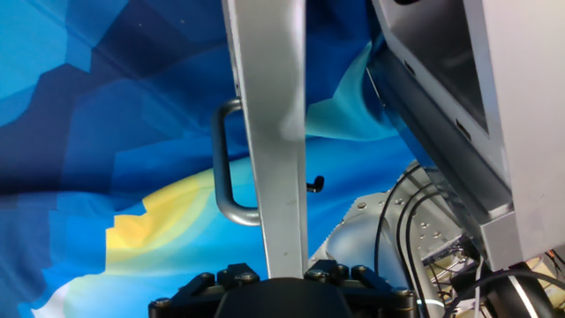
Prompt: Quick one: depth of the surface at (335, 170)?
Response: 574 mm.

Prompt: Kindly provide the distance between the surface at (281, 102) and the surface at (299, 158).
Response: 29 mm.

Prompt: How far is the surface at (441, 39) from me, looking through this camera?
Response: 353 mm.

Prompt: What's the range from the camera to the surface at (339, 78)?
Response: 478 mm.

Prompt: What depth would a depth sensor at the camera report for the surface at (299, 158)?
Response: 193 mm.

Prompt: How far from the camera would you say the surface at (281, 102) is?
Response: 181 mm.

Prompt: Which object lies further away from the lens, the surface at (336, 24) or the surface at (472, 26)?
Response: The surface at (336, 24).

